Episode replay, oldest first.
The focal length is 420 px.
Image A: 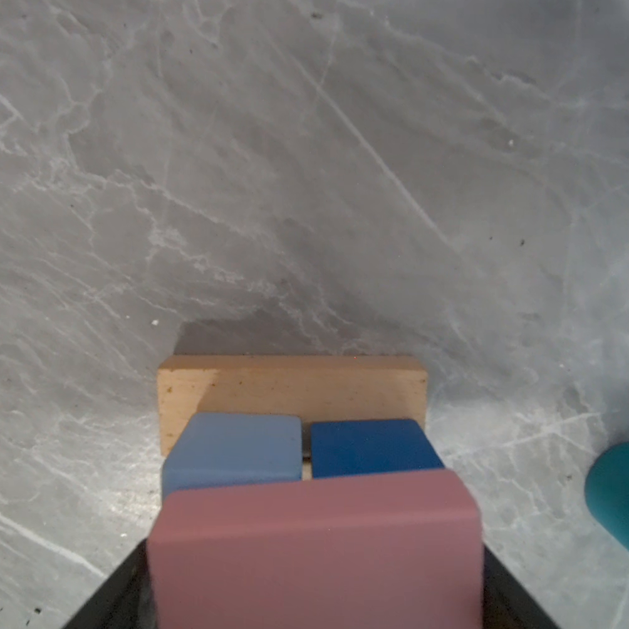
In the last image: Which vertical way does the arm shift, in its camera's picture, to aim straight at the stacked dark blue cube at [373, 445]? up
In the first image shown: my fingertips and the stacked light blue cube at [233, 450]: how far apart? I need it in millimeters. 28 millimetres
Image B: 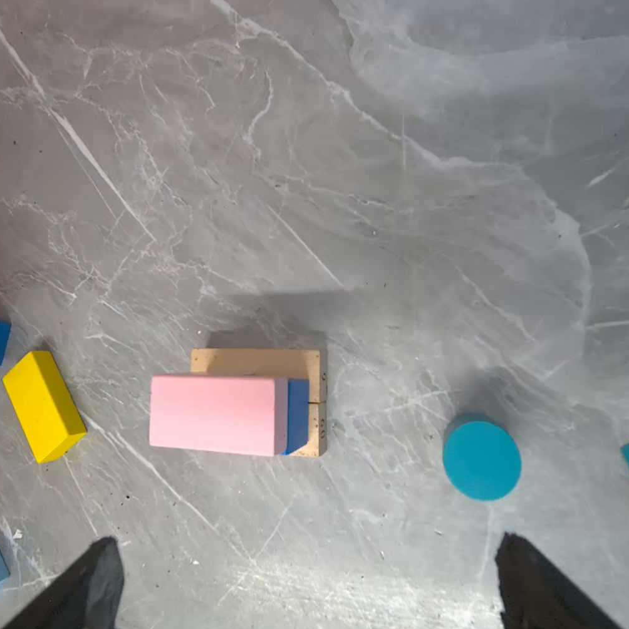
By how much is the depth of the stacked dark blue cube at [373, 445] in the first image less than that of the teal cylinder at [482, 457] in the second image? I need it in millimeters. 65 millimetres
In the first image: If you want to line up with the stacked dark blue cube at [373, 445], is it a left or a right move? right
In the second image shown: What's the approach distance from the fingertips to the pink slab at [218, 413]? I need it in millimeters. 80 millimetres
